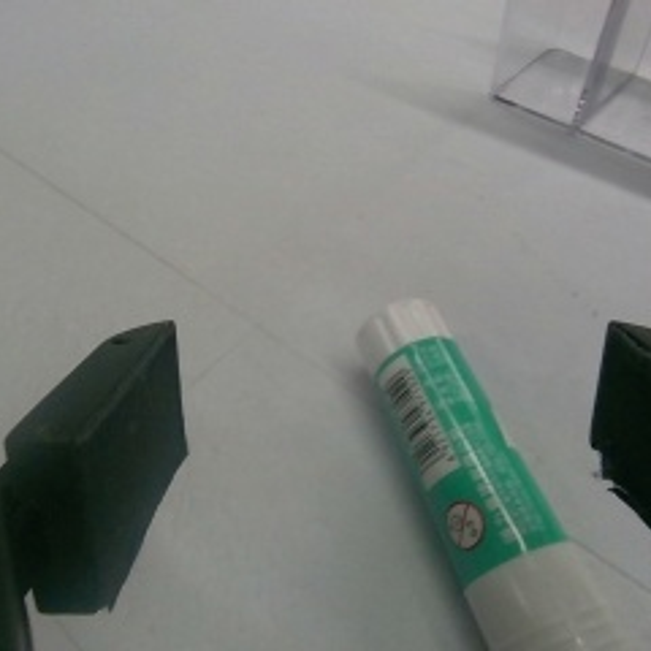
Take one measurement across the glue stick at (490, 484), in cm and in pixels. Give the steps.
True span: about 2.3 cm
Edge pixels: (432, 513), (525, 468)
Span in the image = sqrt((525 - 432)^2 + (513 - 468)^2) = 103 px
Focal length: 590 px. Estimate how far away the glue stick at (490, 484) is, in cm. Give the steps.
Distance = focal length * true span / span in the image = 590 * 2.3 / 103 = 13.2 cm
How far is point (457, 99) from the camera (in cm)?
26.6
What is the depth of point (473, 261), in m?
0.20
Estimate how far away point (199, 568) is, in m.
0.14
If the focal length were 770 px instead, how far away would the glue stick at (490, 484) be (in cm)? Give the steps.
Distance = focal length * true span / span in the image = 770 * 2.3 / 103 = 17.2 cm
